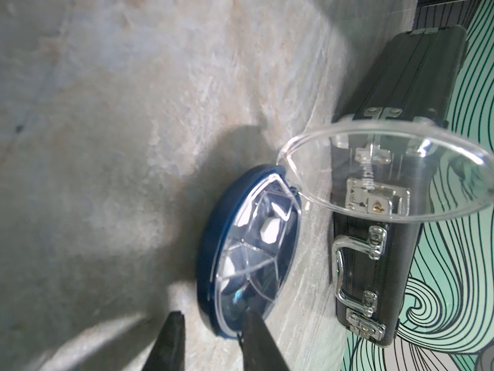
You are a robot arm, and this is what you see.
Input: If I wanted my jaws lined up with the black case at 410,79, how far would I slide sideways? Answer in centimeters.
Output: 16.1 centimeters right
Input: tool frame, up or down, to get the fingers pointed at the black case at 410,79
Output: up
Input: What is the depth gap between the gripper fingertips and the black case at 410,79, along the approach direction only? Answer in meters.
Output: 0.155 meters
